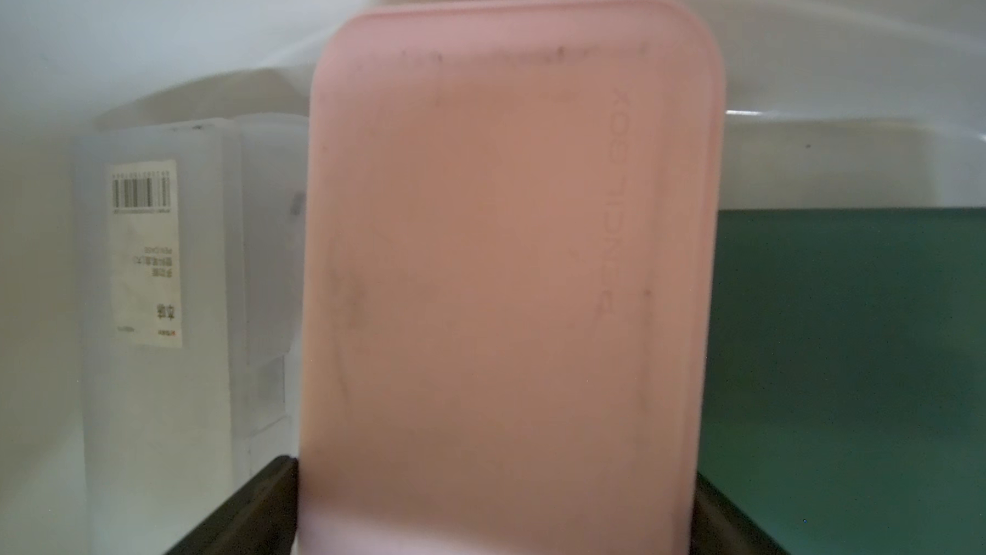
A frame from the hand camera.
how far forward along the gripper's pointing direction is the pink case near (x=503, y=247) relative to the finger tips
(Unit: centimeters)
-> 1.1 centimeters.
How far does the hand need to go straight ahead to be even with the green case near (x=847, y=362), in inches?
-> 0.3 inches.
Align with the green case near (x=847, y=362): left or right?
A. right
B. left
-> A.
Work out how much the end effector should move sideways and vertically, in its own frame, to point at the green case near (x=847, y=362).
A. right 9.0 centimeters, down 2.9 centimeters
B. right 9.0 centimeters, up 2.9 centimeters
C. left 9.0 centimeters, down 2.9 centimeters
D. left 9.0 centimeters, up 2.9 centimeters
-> B.
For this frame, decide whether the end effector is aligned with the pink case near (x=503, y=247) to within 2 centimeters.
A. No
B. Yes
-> A.
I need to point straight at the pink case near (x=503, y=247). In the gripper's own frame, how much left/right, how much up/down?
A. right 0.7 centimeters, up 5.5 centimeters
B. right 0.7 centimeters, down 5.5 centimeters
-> A.
